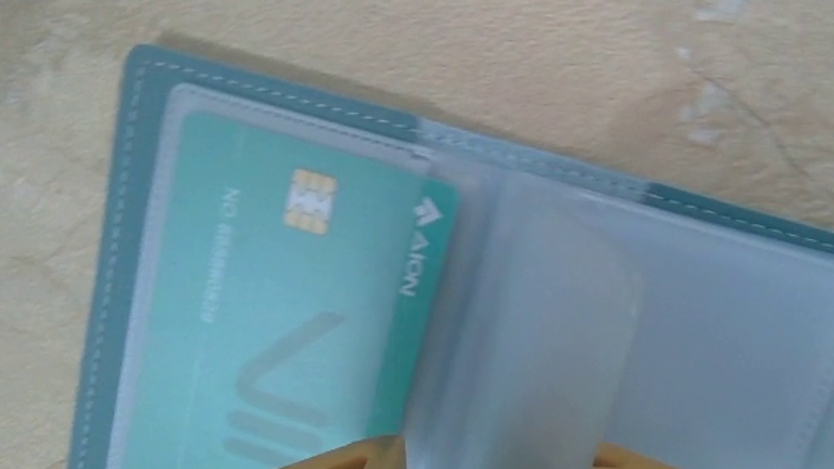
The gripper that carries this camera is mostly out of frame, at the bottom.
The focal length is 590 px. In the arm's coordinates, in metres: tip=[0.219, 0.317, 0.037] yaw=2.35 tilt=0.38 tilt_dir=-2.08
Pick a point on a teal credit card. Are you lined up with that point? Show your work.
Teal credit card: pixel (288, 281)
Where the gripper would land: (488, 410)
Offset right in the image ≈ -0.038 m
Offset up in the image ≈ 0.025 m
Image right, in the arm's axes = (cos(yaw), sin(yaw)) = (cos(2.35), sin(2.35)) = (-0.703, 0.711)
Image up, in the arm's axes = (-sin(yaw), cos(yaw)) = (-0.711, -0.703)
Move = offset right × image right + offset up × image up = -0.038 × (-0.703, 0.711) + 0.025 × (-0.711, -0.703) = (0.009, -0.045) m
Target = tip + move = (0.219, 0.317) + (0.009, -0.045) = (0.228, 0.272) m
Distance to move = √(0.009² + (-0.045)²) = 0.046 m
Lined up (within 0.02 m)? 0.046 ≥ 0.02, so no
